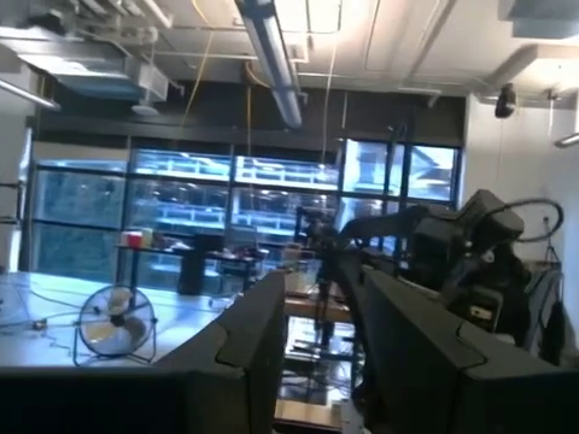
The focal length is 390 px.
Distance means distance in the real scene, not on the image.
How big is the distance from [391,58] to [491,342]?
170.70 inches

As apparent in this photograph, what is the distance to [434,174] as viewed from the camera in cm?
446.8

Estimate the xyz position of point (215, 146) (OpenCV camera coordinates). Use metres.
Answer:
(-0.884, -0.842, 4.689)

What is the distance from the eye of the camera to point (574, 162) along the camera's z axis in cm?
400.0

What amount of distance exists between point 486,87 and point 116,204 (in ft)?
14.681

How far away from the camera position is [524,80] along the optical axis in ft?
12.771

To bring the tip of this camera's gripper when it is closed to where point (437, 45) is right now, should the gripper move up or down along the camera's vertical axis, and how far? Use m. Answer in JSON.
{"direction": "up", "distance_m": 1.632}

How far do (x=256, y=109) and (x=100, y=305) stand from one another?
2.716m

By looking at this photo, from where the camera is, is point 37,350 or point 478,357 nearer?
point 478,357

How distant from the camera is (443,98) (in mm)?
4519

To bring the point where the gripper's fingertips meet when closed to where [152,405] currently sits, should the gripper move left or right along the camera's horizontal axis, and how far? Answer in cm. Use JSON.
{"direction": "left", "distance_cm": 2.4}

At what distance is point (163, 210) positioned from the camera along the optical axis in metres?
4.698

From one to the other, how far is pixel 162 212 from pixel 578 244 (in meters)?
4.531

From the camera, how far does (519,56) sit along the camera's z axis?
3.668 meters

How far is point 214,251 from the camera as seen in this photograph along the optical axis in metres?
4.475

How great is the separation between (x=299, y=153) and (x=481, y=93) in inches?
84.20

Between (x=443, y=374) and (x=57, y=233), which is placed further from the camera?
(x=57, y=233)

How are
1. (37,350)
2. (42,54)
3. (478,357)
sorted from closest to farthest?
(478,357) < (37,350) < (42,54)

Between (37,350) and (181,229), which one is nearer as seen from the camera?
(37,350)

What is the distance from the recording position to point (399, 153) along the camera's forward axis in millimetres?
4497

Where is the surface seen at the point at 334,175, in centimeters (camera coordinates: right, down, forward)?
(52.6, -48.2, 454.6)

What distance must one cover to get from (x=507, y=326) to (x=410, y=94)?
14.939 feet

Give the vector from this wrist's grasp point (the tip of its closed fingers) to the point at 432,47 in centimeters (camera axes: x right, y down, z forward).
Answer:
(134.7, -163.0, 358.1)

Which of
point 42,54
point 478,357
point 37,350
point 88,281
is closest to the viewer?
point 478,357

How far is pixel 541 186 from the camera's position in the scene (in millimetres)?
4111

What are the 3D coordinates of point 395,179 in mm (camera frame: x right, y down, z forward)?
(1214, -436, 4486)

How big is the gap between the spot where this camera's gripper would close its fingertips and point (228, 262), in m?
4.395
